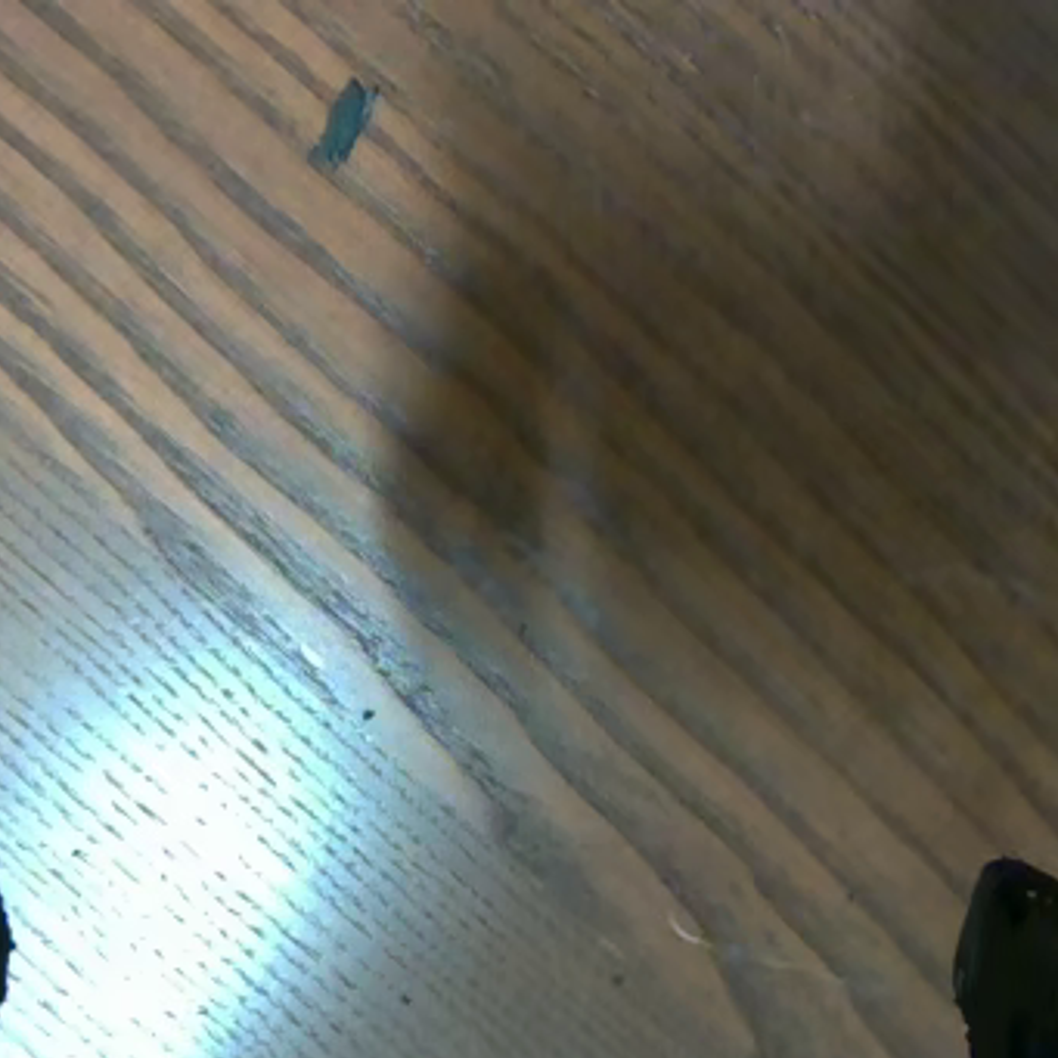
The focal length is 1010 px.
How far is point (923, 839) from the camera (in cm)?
17.6
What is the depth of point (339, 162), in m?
0.165
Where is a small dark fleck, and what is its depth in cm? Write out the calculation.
Position in the image: (349, 113)
Edges: (322, 169), (363, 86)
Size in the image = √((363 − 322)² + (169 − 86)²) = 93 px
Actual size ≈ 1.5 cm
Distance = focal length × actual size / size in the image = 1010 × 1.5 / 93 = 16.3 cm
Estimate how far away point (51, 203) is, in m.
0.168
